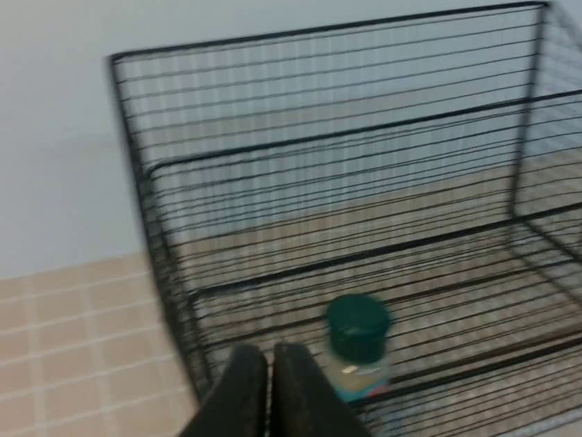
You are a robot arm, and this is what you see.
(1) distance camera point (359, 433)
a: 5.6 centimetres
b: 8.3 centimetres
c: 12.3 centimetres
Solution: b
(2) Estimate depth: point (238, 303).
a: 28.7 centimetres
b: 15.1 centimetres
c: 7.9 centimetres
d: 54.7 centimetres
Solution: d
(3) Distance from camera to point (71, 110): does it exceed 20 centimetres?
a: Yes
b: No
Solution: a
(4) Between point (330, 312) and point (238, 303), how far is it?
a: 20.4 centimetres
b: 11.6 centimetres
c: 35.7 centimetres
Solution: a
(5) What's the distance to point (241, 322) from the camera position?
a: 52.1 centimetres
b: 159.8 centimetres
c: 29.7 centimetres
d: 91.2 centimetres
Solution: a
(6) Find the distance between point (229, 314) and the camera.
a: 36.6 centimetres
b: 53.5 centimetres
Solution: b
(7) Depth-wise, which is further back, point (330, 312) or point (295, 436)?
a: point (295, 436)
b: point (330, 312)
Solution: b
